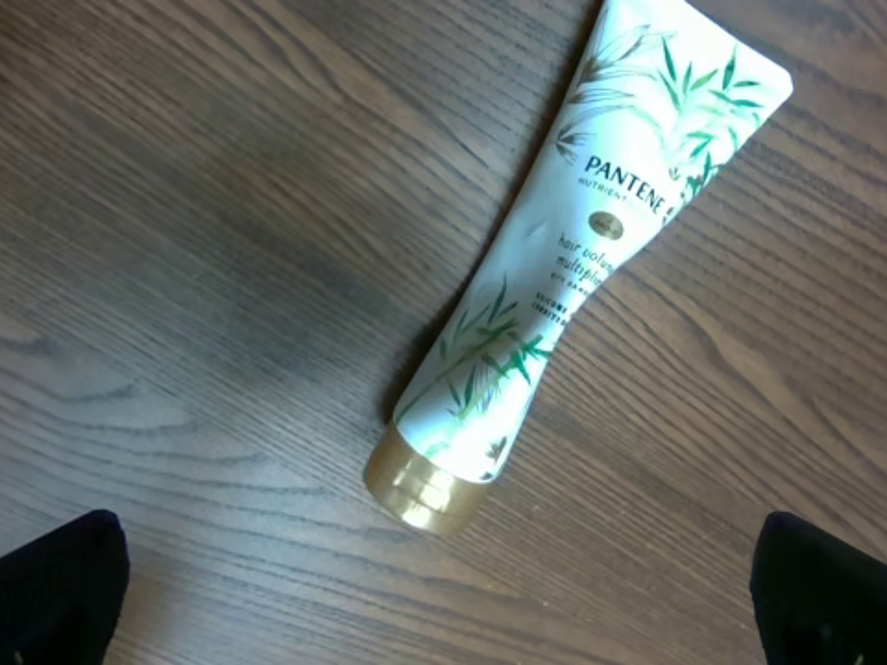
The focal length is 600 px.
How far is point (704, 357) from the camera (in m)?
0.269
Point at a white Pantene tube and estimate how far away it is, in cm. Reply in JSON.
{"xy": [575, 276], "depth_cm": 20.1}
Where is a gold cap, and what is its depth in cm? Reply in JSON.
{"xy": [422, 484], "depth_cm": 22.2}
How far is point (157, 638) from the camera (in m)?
0.299
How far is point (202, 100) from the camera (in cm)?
22.2
